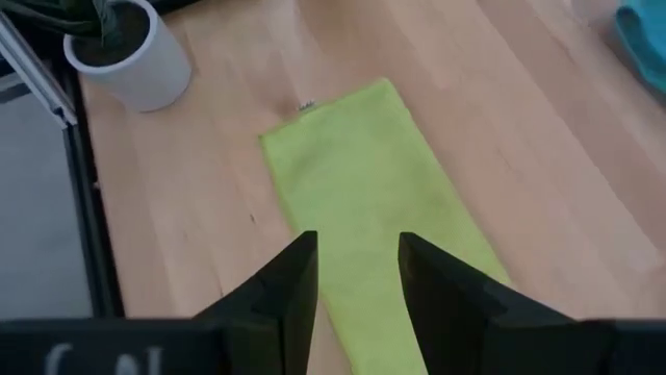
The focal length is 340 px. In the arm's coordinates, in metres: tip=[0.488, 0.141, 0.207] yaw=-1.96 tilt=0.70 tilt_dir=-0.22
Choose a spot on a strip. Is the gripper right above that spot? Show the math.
Strip: at (363, 188)
Spot straight below the gripper: (375, 282)
Gap right in the image ≈ -0.009 m
Gap up in the image ≈ 0.090 m
Image right, in the arm's axes = (cos(yaw), sin(yaw)) = (cos(-1.96), sin(-1.96)) = (-0.379, -0.925)
Image up, in the arm's axes = (-sin(yaw), cos(yaw)) = (0.925, -0.379)
Move = gap right × image right + gap up × image up = -0.009 × (-0.379, -0.925) + 0.090 × (0.925, -0.379) = (0.087, -0.026) m
Target = tip + move = (0.488, 0.141) + (0.087, -0.026) = (0.575, 0.115) m
Length of the move = √(0.087² + (-0.026)²) = 0.091 m
Lined up (within 0.02 m)? 0.091 ≥ 0.02, so no
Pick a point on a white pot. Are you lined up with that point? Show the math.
White pot: at (131, 57)
Spot straight below the gripper: (375, 282)
Gap right in the image ≈ -0.219 m
Gap up in the image ≈ 0.197 m
Image right, in the arm's axes = (cos(yaw), sin(yaw)) = (cos(-1.96), sin(-1.96)) = (-0.379, -0.925)
Image up, in the arm's axes = (-sin(yaw), cos(yaw)) = (0.925, -0.379)
Move = gap right × image right + gap up × image up = -0.219 × (-0.379, -0.925) + 0.197 × (0.925, -0.379) = (0.265, 0.128) m
Target = tip + move = (0.488, 0.141) + (0.265, 0.128) = (0.753, 0.269) m
Length of the move = √(0.265² + 0.128²) = 0.294 m
Lined up (within 0.02 m)? 0.294 ≥ 0.02, so no
